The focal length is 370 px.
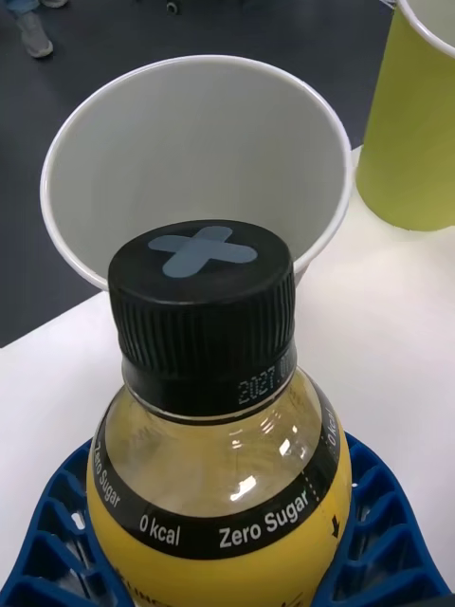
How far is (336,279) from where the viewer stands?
0.455 m

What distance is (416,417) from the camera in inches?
15.39

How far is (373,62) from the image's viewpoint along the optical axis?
1.580m

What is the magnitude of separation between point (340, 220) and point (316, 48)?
1.798 metres

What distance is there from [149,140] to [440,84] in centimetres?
24.3

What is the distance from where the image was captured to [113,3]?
184.5 centimetres

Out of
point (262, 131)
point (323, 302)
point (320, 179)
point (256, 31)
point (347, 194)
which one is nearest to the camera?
point (347, 194)

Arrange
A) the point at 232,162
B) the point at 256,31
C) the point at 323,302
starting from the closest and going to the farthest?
1. the point at 232,162
2. the point at 323,302
3. the point at 256,31

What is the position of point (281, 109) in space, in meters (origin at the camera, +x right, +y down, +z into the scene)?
(0.043, -0.154, 0.291)

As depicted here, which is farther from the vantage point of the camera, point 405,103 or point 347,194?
point 405,103

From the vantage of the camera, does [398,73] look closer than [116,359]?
Yes

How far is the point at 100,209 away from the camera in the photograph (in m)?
0.314

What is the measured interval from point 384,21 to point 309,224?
1.944 metres

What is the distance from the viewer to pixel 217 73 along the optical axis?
28.9cm

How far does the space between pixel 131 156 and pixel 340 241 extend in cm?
27.8

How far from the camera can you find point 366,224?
1.577 feet

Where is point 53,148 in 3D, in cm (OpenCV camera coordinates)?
(-12.0, -10.9, 25.6)

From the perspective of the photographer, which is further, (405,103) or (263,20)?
(263,20)

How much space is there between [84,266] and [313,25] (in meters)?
1.981

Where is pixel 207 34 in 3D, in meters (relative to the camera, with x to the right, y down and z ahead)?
(-0.090, -1.250, 1.701)

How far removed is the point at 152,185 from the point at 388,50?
0.252m

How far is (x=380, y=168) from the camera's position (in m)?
0.425

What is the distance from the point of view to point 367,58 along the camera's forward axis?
1.590 meters
